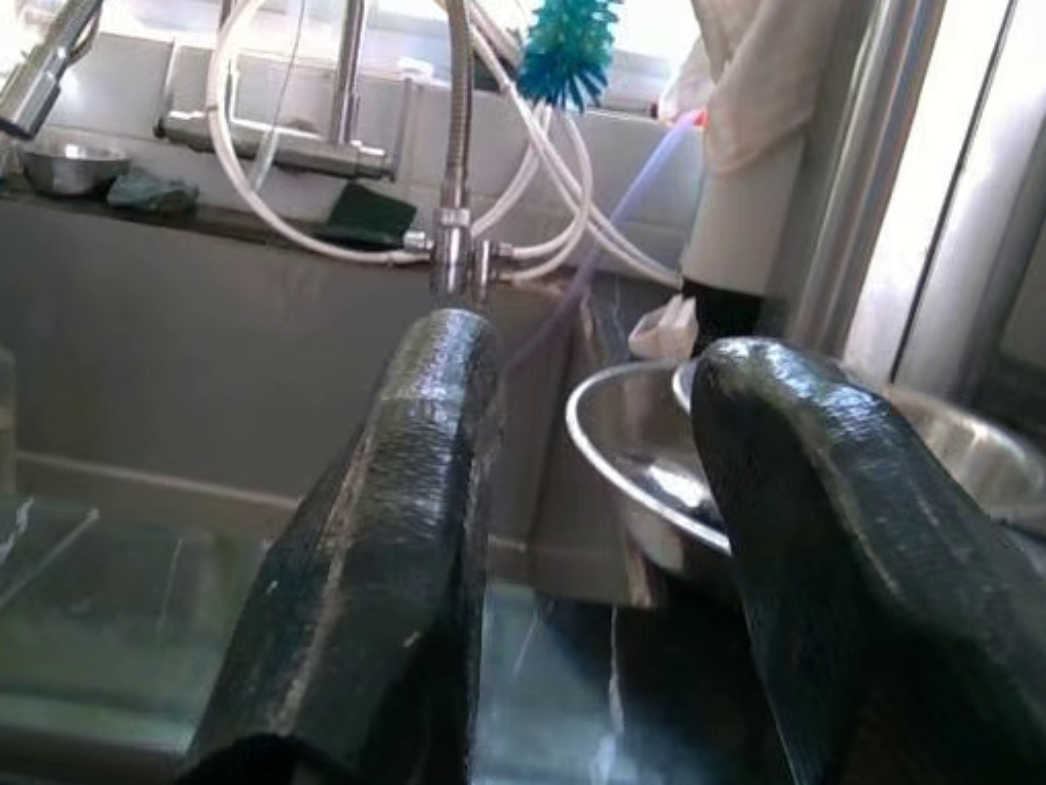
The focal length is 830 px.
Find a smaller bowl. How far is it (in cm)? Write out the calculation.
Pixel: (58, 165)
Edges: (21, 162), (119, 176)
Span in the image = √((119 - 21)² + (176 - 162)²) = 99 px
Physical span ≈ 7.5 cm
Depth = focal length · physical span / span in the image = 830 · 7.5 / 99 = 62.9 cm
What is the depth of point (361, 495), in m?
0.064
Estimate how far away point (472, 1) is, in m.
0.518
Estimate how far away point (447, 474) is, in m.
0.066
